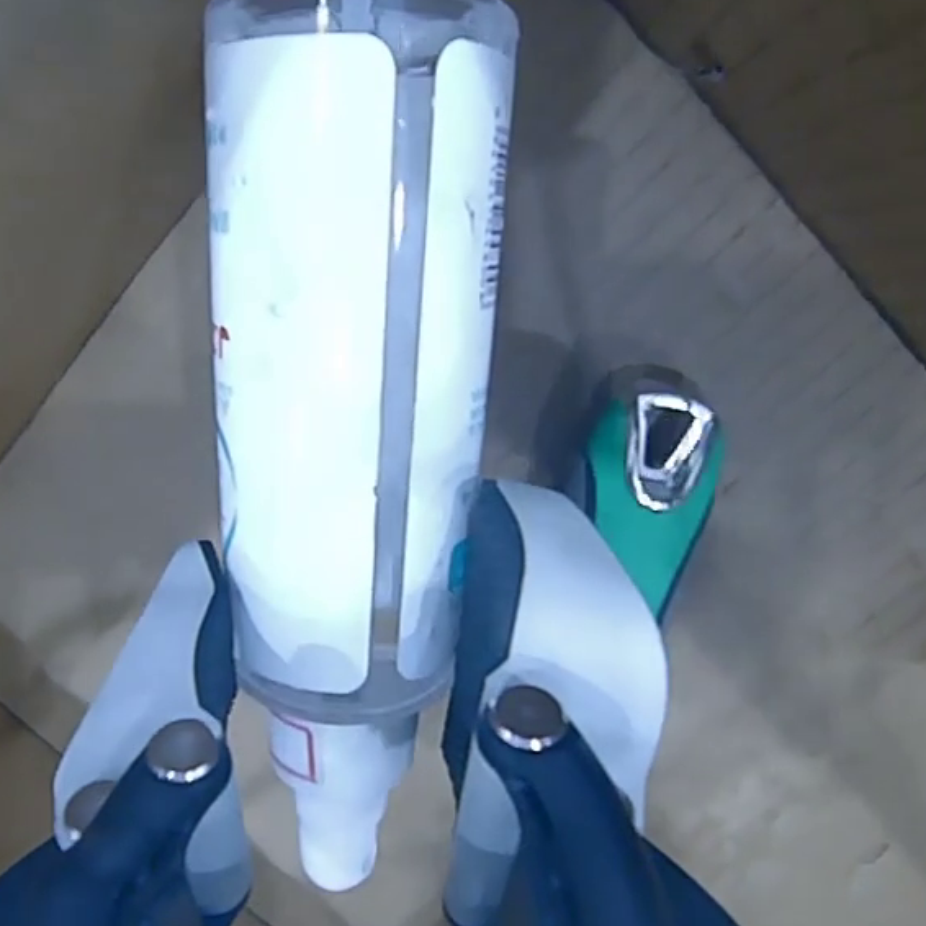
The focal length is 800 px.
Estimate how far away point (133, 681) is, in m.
0.099
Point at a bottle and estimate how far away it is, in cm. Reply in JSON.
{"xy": [354, 95], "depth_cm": 8.3}
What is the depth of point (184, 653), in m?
0.102
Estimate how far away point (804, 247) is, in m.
0.158
